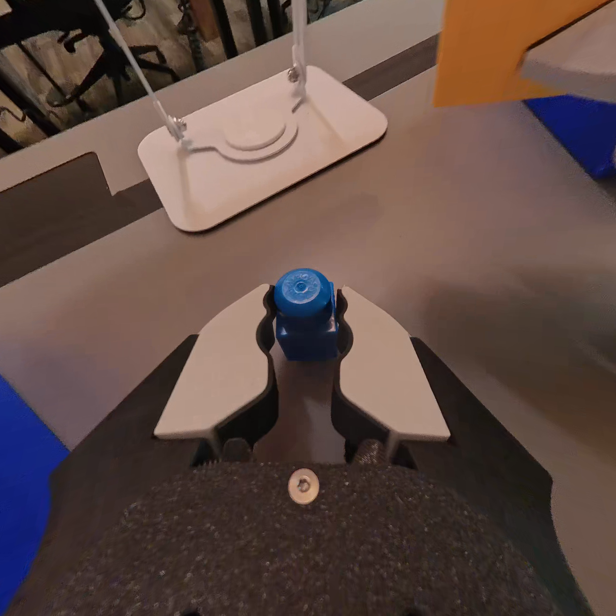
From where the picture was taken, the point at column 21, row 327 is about 203 millimeters away.
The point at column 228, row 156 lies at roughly 248 millimeters from the camera.
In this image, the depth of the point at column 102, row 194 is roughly 258 millimeters.
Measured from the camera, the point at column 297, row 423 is 154 millimeters away.
